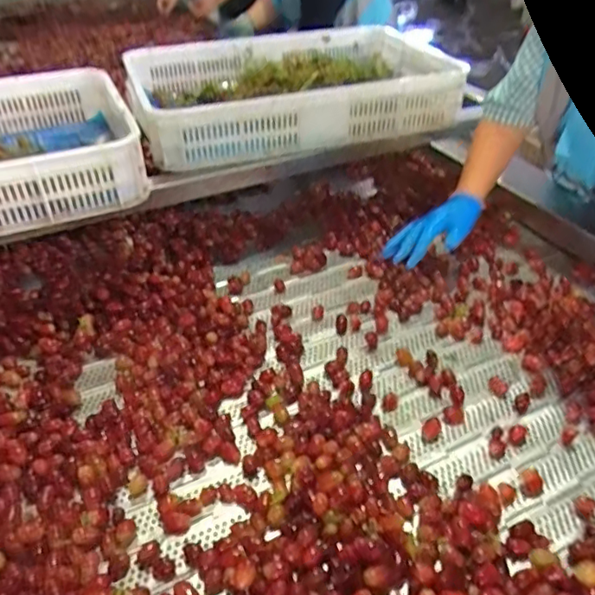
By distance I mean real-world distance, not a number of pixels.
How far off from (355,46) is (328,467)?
83.3 cm

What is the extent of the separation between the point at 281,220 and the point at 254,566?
64.4 centimetres

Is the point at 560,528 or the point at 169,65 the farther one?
the point at 169,65

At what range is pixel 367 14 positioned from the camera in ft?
4.222

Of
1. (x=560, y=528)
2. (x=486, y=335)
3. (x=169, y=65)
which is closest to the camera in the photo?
(x=560, y=528)

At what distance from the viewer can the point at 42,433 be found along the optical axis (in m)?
0.696

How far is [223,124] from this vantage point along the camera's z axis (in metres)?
0.863

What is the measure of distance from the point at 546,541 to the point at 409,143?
689 millimetres

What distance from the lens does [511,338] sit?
0.819 meters

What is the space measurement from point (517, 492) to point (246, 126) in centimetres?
62.2

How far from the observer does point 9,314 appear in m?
0.880

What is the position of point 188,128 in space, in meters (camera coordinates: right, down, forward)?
(-0.158, -0.245, 0.810)

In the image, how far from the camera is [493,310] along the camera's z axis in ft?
2.810

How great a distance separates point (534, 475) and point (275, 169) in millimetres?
602

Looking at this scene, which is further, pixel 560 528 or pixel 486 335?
pixel 486 335

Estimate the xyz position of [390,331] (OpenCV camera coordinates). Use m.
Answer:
(0.138, 0.051, 0.828)

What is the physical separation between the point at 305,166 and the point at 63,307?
0.465 metres

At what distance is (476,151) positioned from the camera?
920 mm

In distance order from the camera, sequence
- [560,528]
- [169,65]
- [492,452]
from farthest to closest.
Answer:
[169,65] → [492,452] → [560,528]

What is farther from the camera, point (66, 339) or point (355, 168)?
point (355, 168)

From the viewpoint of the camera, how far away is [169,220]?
1055 millimetres

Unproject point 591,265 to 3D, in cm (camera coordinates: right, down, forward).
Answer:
(49.5, -5.5, 94.1)

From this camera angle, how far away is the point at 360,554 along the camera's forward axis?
1.825 ft
